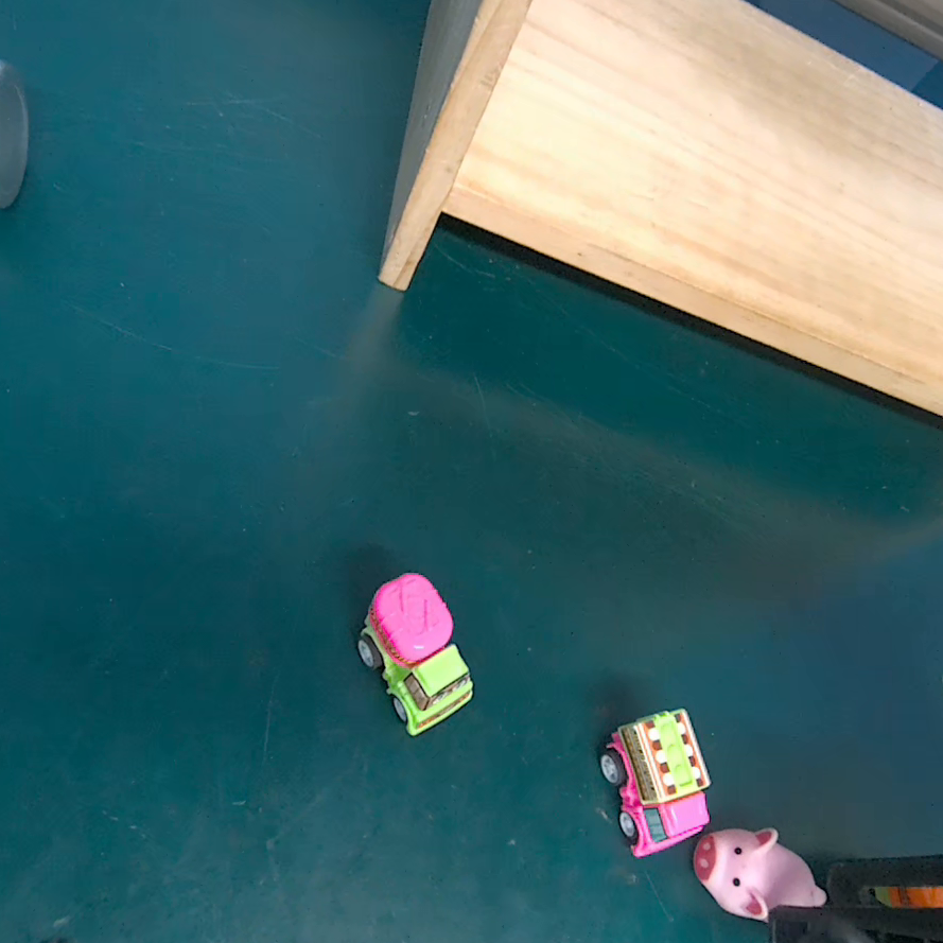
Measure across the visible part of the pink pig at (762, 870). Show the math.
Physical size ≈ 3.5 cm
Edge pixels: (720, 905), (788, 850)
Apparent size = √((788 - 720)² + (905 - 850)²) = 87 px
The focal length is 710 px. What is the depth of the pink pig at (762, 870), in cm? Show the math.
Depth = focal length × physical size / apparent size = 710 × 3.5 / 87 = 28.6 cm
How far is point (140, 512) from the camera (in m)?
0.268
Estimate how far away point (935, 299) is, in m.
0.369
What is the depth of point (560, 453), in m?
0.341
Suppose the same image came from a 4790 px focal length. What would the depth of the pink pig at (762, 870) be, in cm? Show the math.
Depth = focal length × physical size / apparent size = 4790 × 3.5 / 87 = 192.7 cm
